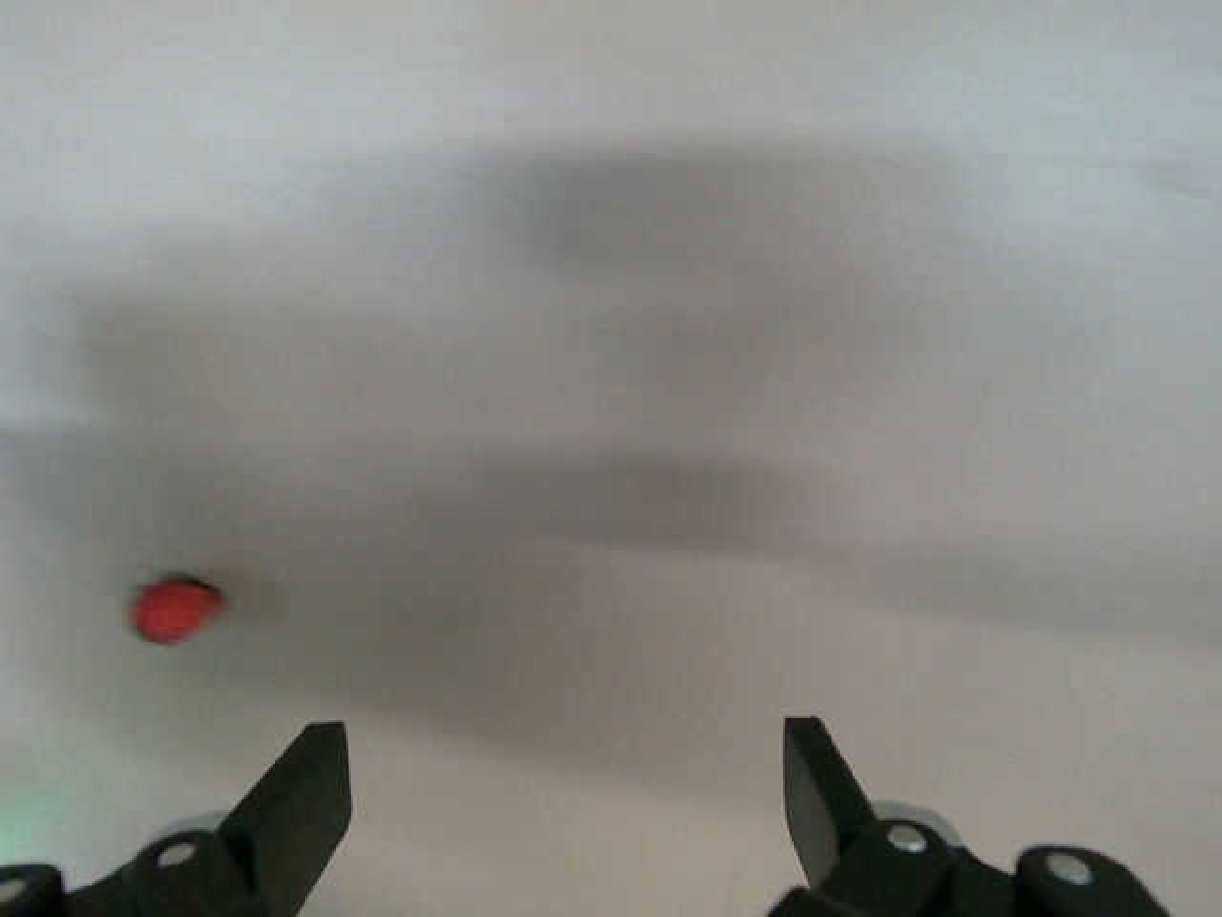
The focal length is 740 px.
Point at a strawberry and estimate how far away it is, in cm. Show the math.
Location: (172, 608)
Edges: (161, 580), (189, 636)
Span in pixels = √((189 − 161)² + (636 − 580)²) = 63 px
True span ≈ 3.0 cm
Depth = focal length × true span ÷ span in pixels = 740 × 3.0 ÷ 63 = 35.2 cm
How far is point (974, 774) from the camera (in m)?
0.264
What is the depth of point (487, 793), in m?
0.348
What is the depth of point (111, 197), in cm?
29.1
